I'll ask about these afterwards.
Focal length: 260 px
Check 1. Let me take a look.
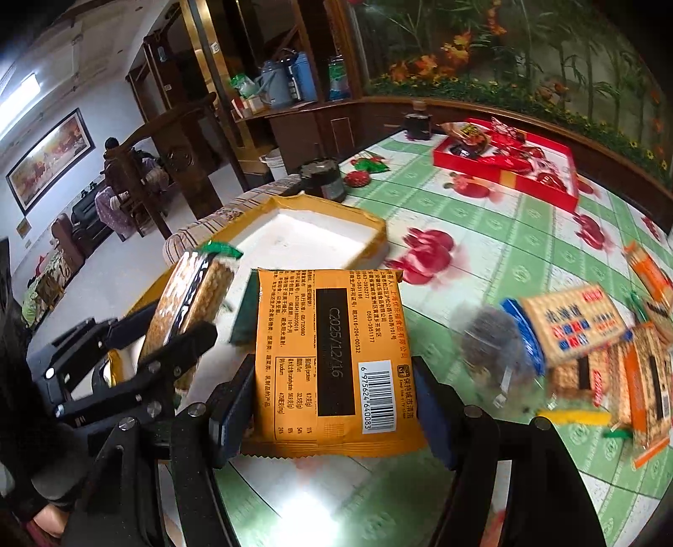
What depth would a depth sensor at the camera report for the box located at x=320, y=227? It's 30.8 centimetres away.
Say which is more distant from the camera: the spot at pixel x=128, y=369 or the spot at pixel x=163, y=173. The spot at pixel x=163, y=173 is the more distant one.
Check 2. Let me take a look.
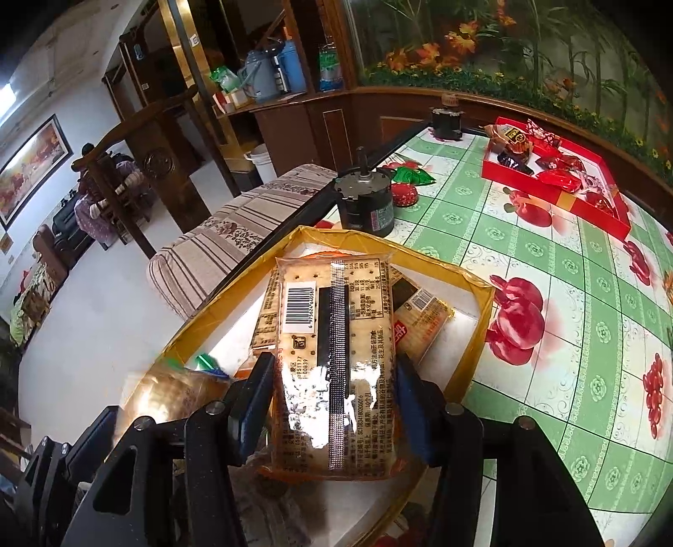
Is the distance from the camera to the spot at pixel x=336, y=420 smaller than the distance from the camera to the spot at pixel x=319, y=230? Yep
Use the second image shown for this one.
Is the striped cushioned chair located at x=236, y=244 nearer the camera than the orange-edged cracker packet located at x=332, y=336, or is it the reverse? It looks like the orange-edged cracker packet is nearer.
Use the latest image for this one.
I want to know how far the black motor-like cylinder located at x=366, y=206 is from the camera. I'd estimate 22.7 centimetres.
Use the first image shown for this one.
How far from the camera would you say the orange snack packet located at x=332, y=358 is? The camera is 10.6 centimetres from the orange snack packet located at x=332, y=358.
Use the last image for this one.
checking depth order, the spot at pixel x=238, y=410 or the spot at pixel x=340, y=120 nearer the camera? The spot at pixel x=238, y=410, it seems.
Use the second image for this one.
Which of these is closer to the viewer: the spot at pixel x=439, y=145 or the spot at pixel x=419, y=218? The spot at pixel x=419, y=218, it seems.
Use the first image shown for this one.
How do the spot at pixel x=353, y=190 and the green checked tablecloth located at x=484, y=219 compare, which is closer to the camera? I'd say the green checked tablecloth located at x=484, y=219.
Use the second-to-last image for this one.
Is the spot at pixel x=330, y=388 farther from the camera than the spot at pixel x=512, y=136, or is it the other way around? The spot at pixel x=512, y=136 is deeper.
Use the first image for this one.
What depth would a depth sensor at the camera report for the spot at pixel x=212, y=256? Close to 15.1 centimetres.
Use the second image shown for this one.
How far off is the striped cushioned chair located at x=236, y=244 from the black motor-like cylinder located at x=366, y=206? Around 46.4 centimetres, point to point.
